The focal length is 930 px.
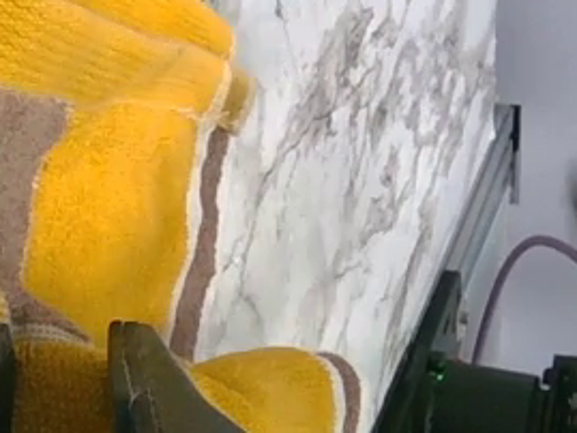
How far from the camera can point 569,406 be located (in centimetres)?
51.0

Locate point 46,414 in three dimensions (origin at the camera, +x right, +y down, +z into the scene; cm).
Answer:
(-4.0, 3.3, 14.8)

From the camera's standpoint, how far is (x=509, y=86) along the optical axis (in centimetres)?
77.4

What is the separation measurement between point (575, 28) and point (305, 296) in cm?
45.5

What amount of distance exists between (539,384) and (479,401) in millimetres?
33

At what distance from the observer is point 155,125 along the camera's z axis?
19.0cm

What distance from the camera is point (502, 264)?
0.83 meters

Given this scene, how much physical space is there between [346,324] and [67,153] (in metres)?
0.27

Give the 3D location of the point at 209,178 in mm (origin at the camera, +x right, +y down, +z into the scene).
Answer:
(-21, -10, 241)

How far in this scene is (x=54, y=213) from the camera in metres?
0.17

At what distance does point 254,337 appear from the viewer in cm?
31.4

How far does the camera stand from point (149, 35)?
7.07 inches

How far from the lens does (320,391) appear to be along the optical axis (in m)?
0.21

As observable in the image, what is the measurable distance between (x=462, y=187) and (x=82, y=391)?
20.35 inches

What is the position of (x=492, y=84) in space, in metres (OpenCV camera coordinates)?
(0.141, -0.094, 0.708)

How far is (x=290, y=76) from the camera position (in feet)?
1.04

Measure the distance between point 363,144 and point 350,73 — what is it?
40 mm

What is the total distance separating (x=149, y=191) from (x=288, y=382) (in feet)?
0.17
